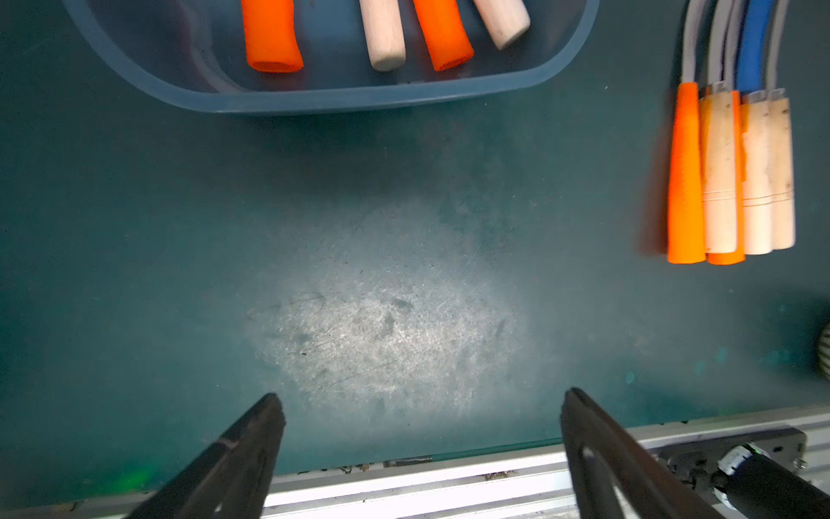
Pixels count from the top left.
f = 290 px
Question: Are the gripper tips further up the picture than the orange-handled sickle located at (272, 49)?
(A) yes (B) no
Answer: B

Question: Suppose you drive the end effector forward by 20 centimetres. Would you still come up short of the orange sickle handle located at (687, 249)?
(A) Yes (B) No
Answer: B

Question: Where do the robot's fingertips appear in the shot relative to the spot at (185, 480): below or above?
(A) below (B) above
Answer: B

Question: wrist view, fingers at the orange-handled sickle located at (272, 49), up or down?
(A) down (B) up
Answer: B

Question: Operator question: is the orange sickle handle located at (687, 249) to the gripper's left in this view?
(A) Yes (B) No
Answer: B

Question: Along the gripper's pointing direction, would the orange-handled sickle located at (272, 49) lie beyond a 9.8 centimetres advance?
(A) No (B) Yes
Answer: B

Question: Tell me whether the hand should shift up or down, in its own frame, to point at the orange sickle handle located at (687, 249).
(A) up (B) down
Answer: B

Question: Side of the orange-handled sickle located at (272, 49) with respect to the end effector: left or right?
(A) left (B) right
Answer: A

